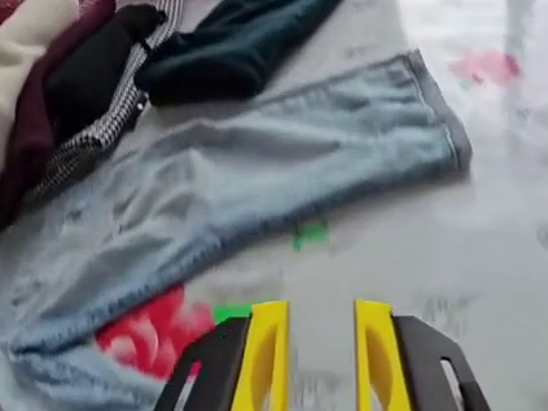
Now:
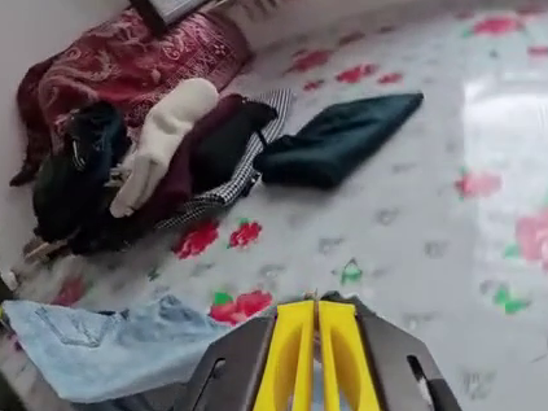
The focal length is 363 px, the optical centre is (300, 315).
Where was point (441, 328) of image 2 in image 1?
[488, 319]
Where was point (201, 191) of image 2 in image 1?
[68, 136]
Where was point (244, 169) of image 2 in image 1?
[124, 93]
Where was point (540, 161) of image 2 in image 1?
out of view
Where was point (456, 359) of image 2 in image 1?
[525, 377]
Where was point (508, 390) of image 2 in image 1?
out of view
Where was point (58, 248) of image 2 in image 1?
out of view
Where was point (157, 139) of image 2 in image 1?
out of view
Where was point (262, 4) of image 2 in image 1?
out of view
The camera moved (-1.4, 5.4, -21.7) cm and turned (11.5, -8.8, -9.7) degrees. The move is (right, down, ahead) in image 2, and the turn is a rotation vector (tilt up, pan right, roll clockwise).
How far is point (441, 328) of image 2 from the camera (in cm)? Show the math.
In image 1: (488, 319)
Lens distortion: too large to triangulate
Depth ≈ 41.4 cm
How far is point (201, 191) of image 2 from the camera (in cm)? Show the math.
In image 1: (68, 136)
Lens distortion: too large to triangulate
Depth ≈ 76.7 cm
